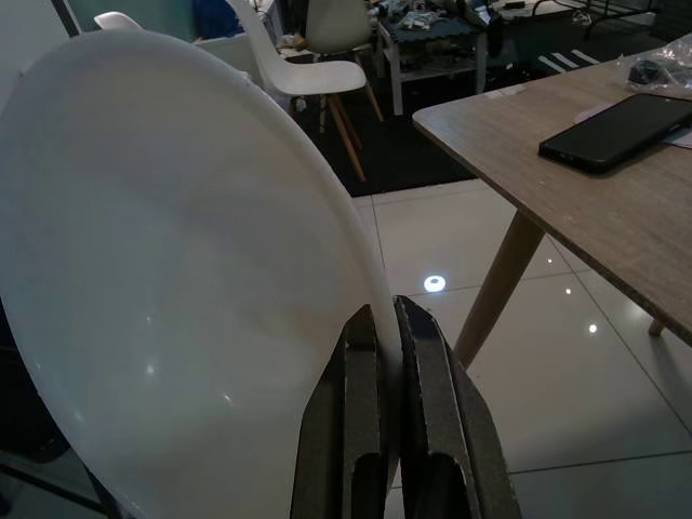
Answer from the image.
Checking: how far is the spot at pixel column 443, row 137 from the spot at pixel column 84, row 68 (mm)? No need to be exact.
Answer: 440 mm
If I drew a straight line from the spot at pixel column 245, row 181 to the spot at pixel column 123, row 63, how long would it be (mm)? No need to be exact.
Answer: 37 mm
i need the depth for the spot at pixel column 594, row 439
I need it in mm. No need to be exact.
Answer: 860 mm
